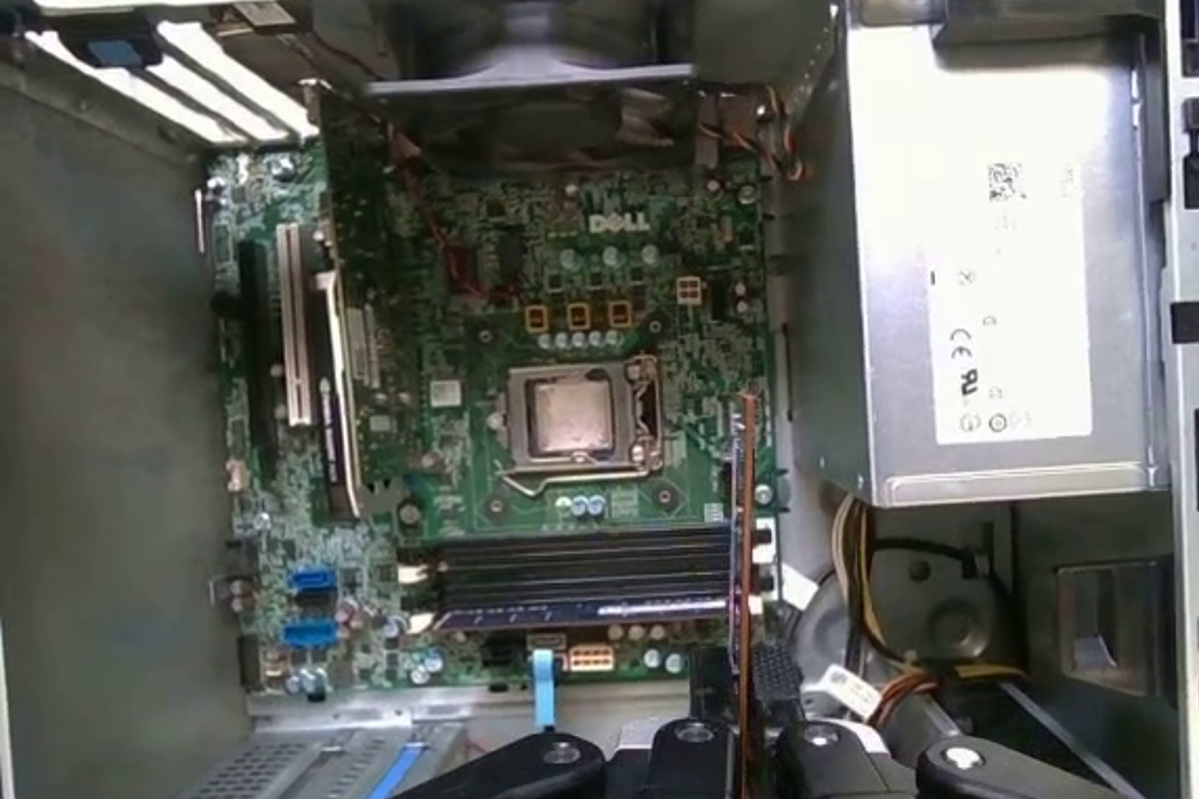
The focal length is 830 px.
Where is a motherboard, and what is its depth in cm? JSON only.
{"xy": [487, 374], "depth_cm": 36.7}
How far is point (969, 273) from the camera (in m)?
0.223
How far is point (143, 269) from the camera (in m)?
0.324
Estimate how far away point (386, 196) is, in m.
0.346
